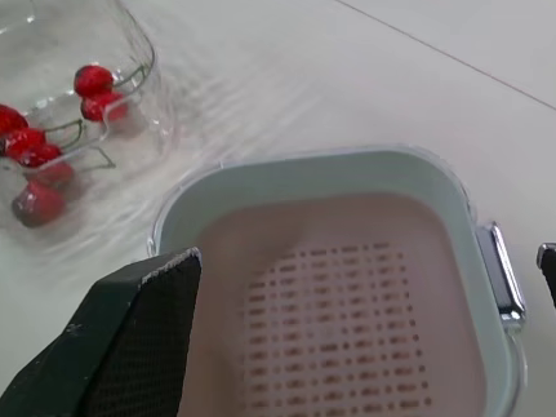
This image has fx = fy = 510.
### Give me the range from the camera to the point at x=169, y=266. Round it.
3 inches.

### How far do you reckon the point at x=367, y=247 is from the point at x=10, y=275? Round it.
9 inches.

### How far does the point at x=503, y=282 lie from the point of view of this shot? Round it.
7 inches.

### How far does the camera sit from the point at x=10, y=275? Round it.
13 inches.

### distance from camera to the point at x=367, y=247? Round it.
10 inches.

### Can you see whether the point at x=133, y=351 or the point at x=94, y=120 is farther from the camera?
The point at x=94, y=120.

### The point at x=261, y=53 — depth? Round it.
16 inches.

